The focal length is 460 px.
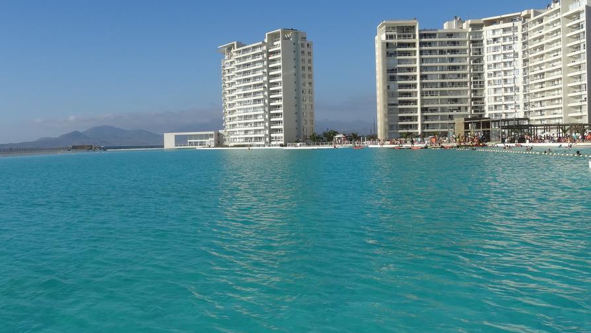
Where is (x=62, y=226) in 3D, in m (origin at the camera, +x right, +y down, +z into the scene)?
(-10.93, 2.81, 20.95)

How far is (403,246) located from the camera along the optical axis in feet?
51.1

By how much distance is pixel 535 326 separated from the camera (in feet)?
30.1

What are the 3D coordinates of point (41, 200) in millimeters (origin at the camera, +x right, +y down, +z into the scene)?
(-17874, 2394, 31306)

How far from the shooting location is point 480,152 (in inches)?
3172

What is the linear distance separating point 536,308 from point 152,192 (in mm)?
28437

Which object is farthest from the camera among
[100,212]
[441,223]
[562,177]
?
[562,177]

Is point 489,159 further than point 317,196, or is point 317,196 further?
point 489,159

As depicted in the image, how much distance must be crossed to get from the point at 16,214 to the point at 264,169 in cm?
3356

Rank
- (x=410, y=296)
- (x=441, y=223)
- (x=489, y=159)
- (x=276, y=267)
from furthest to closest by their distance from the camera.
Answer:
(x=489, y=159)
(x=441, y=223)
(x=276, y=267)
(x=410, y=296)

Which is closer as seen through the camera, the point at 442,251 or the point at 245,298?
the point at 245,298

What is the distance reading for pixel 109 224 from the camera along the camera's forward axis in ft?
69.3

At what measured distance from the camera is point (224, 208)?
2510 cm

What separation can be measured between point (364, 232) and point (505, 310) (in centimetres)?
818

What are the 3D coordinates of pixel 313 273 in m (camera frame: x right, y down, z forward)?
(0.47, 2.92, 12.75)

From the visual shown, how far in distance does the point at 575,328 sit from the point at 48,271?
13336 mm

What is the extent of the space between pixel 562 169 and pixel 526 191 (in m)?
18.2

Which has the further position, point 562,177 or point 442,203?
point 562,177

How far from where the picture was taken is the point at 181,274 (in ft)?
42.1

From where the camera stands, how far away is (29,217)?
23.9m

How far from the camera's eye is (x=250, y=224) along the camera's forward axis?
20.2 metres

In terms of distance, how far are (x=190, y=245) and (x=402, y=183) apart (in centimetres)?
2235

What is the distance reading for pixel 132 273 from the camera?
1304cm
